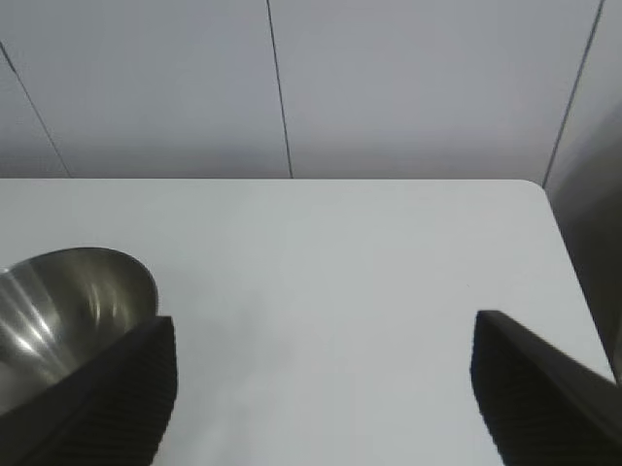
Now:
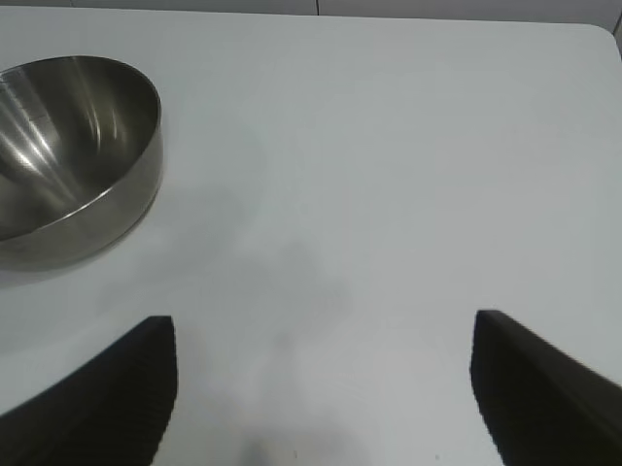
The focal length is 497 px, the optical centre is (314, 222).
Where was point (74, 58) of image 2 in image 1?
[77, 250]
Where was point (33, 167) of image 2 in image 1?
[33, 351]
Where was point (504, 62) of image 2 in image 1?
[454, 221]
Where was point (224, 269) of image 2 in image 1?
[217, 450]
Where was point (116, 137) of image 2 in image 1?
[115, 313]
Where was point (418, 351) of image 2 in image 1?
out of view
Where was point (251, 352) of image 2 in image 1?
out of view
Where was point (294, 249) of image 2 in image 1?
[281, 424]
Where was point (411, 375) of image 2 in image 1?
out of view
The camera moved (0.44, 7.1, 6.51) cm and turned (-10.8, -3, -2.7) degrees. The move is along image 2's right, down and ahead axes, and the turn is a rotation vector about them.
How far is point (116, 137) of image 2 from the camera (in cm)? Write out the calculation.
Match in image 1: (115, 313)
Lens distortion: small
Without the rotation = (115, 313) rotated by (10.8, 3, 2.7) degrees = (146, 209)
Parallax in y = 209 − 137 = 72 px
Pixels from centre = 209 − 222 = -13 px
Depth = (focal length × move down − pixels from centre × move ahead) ÷ parallax = (497 × 7.1 − (-13) × 6.51) ÷ 72 = (3528.7 − (-84.63)) ÷ 72 = 3613.33 ÷ 72 = 50.2 cm
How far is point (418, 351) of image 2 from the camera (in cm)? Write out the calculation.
Match in image 1: out of view, so can't triangulate
Estimated depth ≈ 35.4 cm
